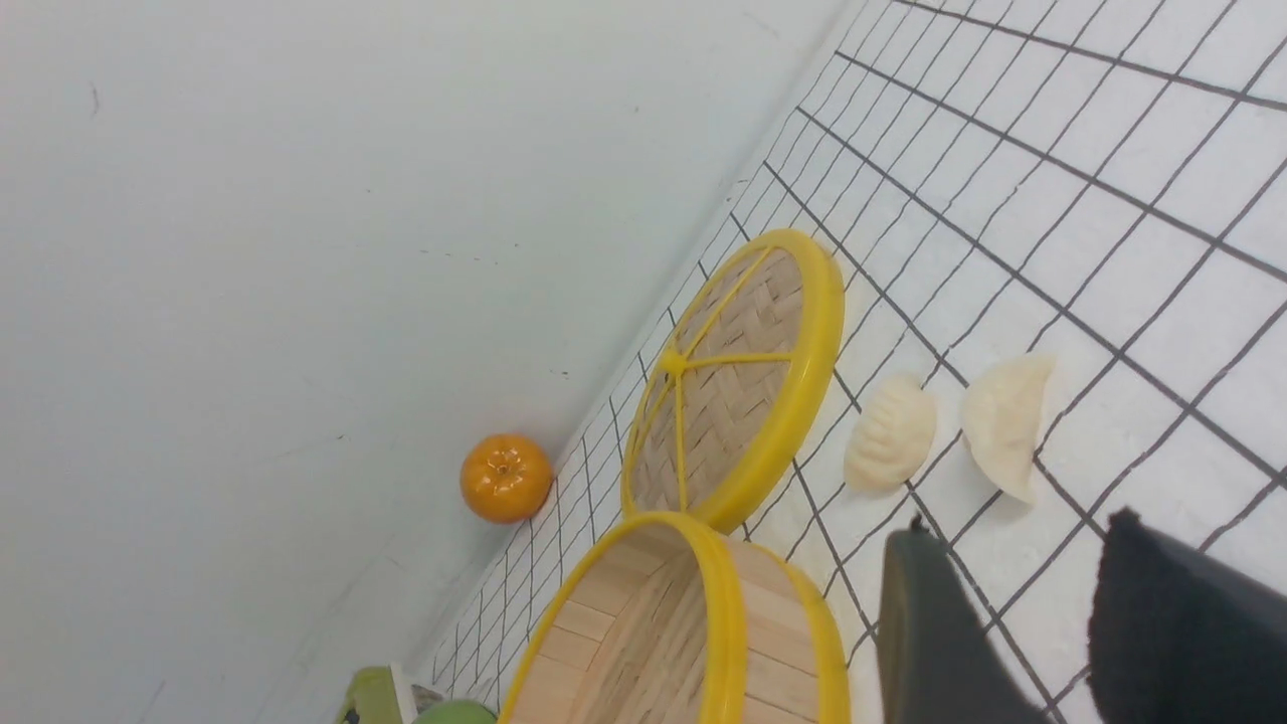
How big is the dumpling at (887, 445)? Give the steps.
True size ≈ 5.2 cm
Endpoints: (861, 491), (921, 389)
Size in the image = sqrt((921 - 861)^2 + (491 - 389)^2) = 118 px
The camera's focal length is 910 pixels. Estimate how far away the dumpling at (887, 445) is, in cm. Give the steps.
Distance = focal length * true size / size in the image = 910 * 5.2 / 118 = 40.1 cm
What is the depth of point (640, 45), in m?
0.698
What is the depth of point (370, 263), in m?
0.748
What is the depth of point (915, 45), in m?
0.569
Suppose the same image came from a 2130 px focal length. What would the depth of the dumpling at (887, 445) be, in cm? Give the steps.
Distance = focal length * true size / size in the image = 2130 * 5.2 / 118 = 93.9 cm
